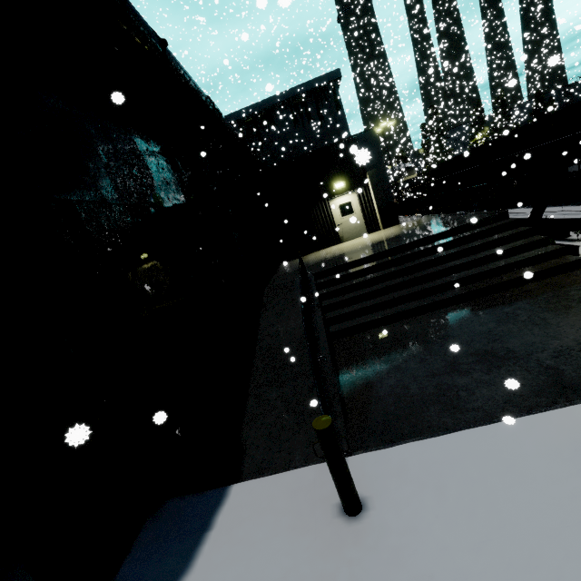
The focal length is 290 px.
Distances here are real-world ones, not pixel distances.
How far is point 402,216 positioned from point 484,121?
69975 millimetres

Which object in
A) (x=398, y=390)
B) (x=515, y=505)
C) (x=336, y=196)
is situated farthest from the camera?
(x=336, y=196)

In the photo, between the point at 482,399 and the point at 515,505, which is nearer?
the point at 515,505

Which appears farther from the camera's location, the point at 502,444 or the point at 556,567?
the point at 502,444

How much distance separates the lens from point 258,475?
430cm

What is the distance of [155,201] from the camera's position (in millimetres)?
7293

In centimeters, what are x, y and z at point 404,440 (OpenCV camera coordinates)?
(157, 207, 401)

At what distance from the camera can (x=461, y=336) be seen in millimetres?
6016

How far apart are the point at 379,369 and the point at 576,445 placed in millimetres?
3019

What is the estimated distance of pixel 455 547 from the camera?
2625 millimetres

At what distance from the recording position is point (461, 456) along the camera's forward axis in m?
3.44

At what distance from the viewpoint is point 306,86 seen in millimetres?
27922

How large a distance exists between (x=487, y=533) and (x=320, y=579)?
5.23 ft

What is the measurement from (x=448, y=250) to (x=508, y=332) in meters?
4.18

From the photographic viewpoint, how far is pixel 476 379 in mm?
4688

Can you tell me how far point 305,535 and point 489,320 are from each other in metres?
5.50

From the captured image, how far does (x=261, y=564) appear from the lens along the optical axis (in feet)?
9.98

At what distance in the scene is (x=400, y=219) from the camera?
18.0 m

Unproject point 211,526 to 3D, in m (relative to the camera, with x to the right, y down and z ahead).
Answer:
(-1.00, 2.98, 3.67)

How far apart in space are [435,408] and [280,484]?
251cm

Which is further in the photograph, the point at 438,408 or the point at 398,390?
the point at 398,390

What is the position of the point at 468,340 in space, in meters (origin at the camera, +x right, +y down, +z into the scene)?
(3.55, 1.00, 5.77)

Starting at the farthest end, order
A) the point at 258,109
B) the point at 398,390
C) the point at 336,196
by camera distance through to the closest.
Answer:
the point at 258,109
the point at 336,196
the point at 398,390
